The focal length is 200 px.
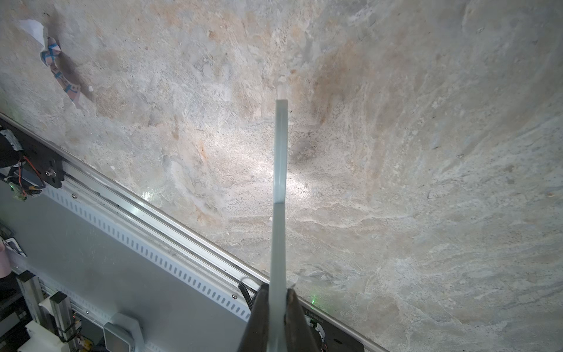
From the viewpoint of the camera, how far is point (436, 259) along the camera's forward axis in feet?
0.782

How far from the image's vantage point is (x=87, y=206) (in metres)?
0.379

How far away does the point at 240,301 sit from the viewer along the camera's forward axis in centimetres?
36.9

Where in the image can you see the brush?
[281, 182]

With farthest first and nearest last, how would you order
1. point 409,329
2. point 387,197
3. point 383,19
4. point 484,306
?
point 409,329
point 484,306
point 387,197
point 383,19

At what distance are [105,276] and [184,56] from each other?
514 mm

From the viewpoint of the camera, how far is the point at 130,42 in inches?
9.18

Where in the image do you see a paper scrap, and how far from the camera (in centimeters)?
[52, 57], 25.7 centimeters

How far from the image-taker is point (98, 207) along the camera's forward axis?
372 millimetres

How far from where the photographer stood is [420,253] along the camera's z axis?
0.242 metres

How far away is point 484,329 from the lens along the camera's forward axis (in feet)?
0.847

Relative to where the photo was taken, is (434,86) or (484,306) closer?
(434,86)

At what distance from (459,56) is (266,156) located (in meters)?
0.192

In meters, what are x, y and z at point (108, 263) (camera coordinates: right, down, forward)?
(-0.368, 0.153, 0.446)

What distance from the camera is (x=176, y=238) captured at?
0.353m

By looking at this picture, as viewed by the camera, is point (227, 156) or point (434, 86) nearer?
point (434, 86)

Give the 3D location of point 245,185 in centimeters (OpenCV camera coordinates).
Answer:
(-3.5, -0.5, 27.2)

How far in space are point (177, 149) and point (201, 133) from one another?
48 mm

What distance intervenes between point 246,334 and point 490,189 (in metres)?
0.262
